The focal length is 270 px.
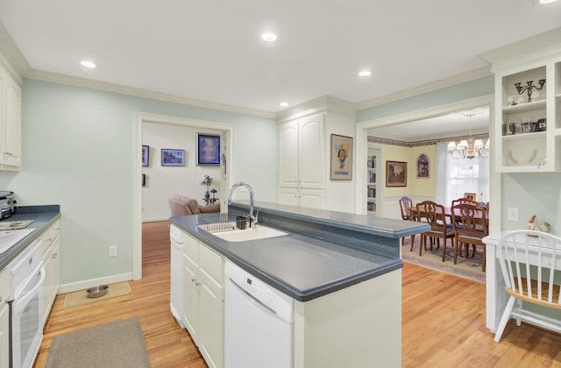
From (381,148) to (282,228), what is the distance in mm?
5451

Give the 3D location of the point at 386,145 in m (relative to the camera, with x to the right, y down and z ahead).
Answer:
(2.70, -1.00, 6.85)

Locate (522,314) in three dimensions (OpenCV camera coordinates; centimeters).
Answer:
(198, 107, 220)

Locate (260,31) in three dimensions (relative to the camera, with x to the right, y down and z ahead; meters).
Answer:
(-0.15, -1.20, 2.10)

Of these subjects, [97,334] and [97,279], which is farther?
[97,279]

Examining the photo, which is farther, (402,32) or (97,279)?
(97,279)

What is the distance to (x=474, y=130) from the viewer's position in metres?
5.88

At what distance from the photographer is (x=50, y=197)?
2.93 m

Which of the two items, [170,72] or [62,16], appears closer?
[62,16]

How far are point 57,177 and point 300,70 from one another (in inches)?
114

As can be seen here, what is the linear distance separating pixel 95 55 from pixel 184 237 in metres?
1.89

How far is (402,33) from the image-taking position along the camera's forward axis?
83.4 inches

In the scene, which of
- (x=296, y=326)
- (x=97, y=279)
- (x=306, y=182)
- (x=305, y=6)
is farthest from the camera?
(x=306, y=182)

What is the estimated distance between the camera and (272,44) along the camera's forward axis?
2.29 m

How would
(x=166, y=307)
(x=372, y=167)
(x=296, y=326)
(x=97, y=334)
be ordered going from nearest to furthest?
(x=296, y=326) → (x=97, y=334) → (x=166, y=307) → (x=372, y=167)

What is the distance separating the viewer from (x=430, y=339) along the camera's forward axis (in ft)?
7.05

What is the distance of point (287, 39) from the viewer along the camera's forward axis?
7.28ft

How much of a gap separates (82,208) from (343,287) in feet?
10.6

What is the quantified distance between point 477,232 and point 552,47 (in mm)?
2625

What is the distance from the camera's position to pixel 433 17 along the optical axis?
1907 millimetres

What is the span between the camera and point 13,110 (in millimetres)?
2514

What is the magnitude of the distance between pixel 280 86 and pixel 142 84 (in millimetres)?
1656

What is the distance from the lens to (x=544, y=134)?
7.19 feet
